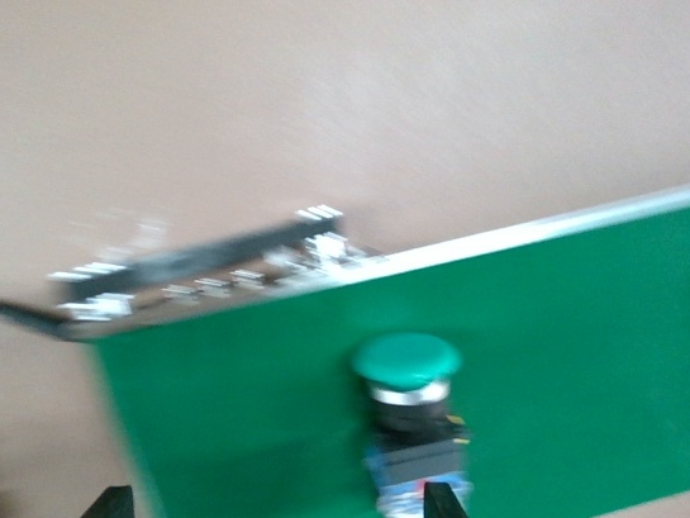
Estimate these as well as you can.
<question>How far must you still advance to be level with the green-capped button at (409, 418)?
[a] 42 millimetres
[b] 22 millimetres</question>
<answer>a</answer>
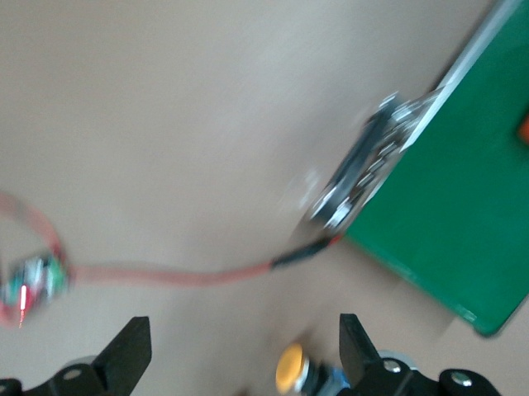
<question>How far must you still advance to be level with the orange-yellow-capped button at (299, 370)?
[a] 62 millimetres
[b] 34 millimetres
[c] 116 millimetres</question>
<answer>c</answer>
